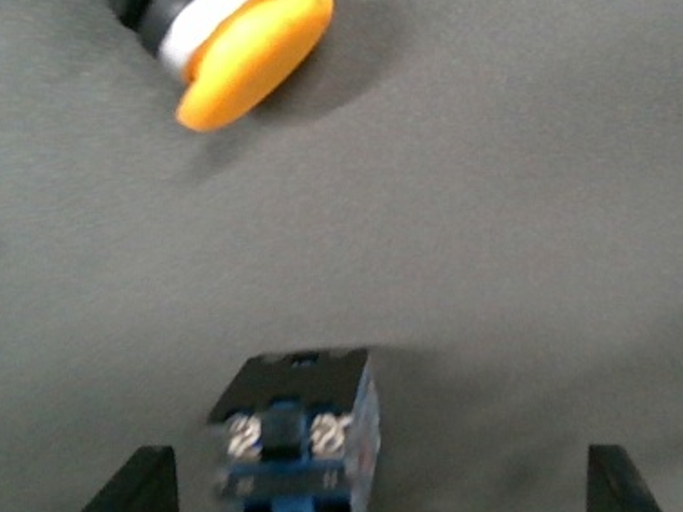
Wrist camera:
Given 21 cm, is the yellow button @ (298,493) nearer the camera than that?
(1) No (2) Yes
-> (2)
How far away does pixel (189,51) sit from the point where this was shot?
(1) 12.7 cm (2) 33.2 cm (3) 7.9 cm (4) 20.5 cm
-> (1)
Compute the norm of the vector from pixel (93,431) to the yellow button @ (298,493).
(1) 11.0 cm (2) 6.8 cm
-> (2)
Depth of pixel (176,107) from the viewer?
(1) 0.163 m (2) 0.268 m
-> (1)
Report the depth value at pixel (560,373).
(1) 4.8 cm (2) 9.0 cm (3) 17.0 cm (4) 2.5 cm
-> (3)
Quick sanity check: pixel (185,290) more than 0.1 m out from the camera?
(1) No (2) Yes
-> (2)
